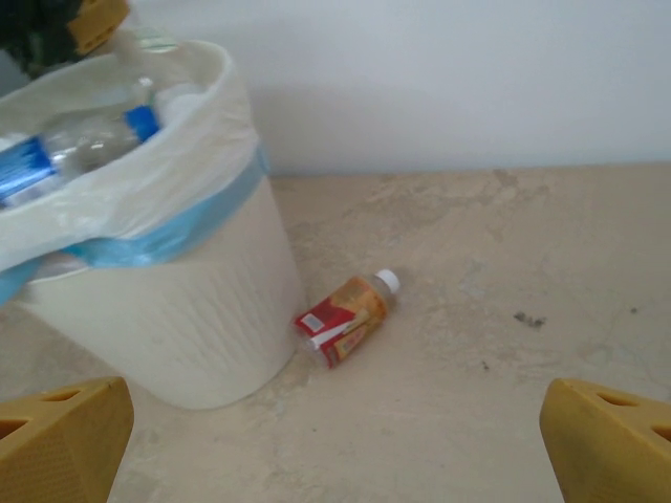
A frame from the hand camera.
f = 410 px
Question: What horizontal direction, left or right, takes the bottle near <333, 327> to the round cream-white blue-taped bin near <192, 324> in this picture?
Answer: left

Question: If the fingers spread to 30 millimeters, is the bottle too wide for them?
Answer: yes

